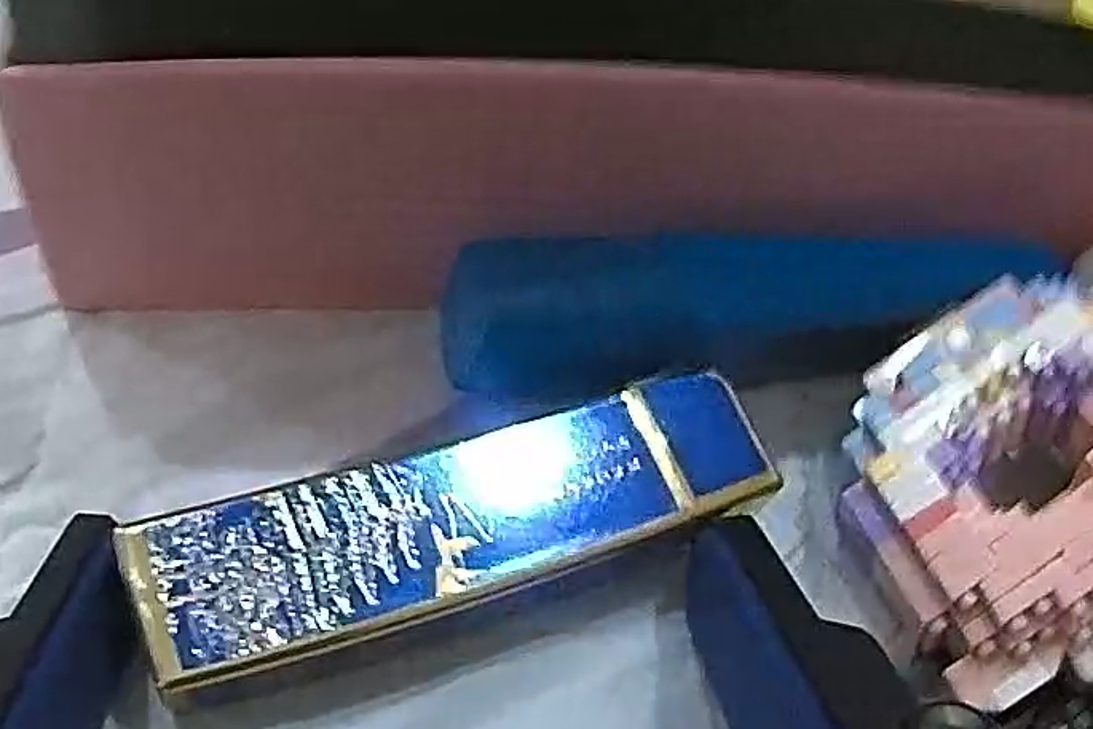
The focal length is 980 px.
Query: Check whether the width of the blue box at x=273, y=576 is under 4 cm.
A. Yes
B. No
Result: A
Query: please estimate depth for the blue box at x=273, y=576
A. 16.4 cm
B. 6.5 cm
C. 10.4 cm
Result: C
